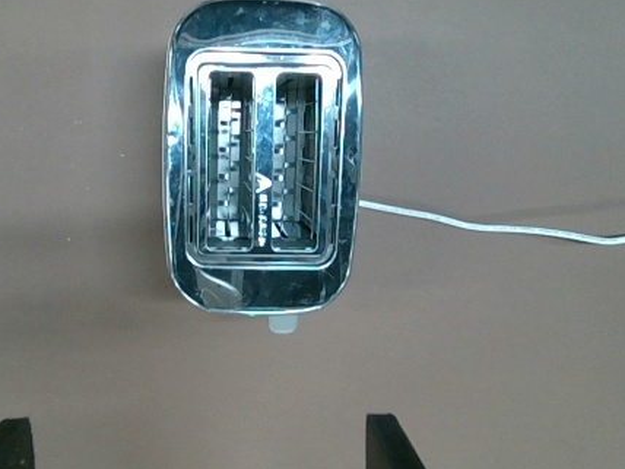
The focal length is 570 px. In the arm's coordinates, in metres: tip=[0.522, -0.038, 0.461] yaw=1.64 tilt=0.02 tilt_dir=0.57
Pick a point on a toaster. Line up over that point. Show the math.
Toaster: at (263, 174)
Where the gripper would land: (217, 247)
Error right in the picture: about 0.037 m
Error up in the picture: about 0.058 m
Picture right, in the arm's axes = (cos(yaw), sin(yaw)) = (cos(1.64), sin(1.64)) = (-0.069, 0.998)
Picture up, in the arm's axes = (-sin(yaw), cos(yaw)) = (-0.998, -0.069)
Move = error right * picture right + error up * picture up = 0.037 * (-0.069, 0.998) + 0.058 * (-0.998, -0.069) = (-0.060, 0.033) m
New position = tip + move = (0.522, -0.038) + (-0.060, 0.033) = (0.462, -0.005) m
Distance to move = sqrt((-0.060)^2 + 0.033^2) = 0.068 m
Already lined up (within 0.02 m)? 0.068 >= 0.02, so no
